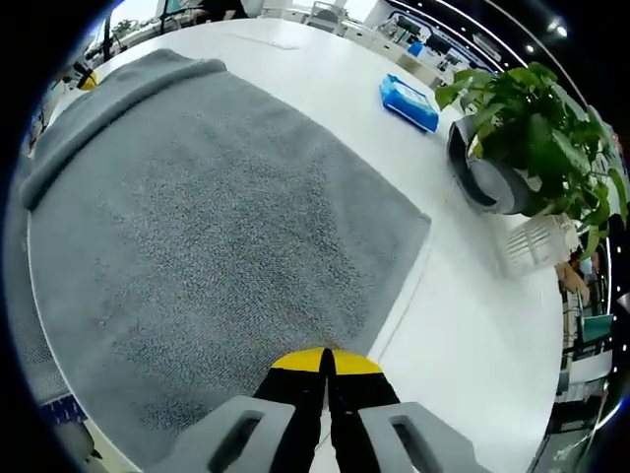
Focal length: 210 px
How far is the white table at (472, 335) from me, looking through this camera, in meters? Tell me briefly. The white table at (472, 335) has a depth from the camera of 0.163 meters.
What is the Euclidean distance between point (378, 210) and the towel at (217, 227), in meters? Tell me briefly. Measured in 3D, the distance from point (378, 210) to the towel at (217, 227) is 0.128 meters.
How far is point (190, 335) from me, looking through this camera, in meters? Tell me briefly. Point (190, 335) has a depth from the camera of 0.092 meters.
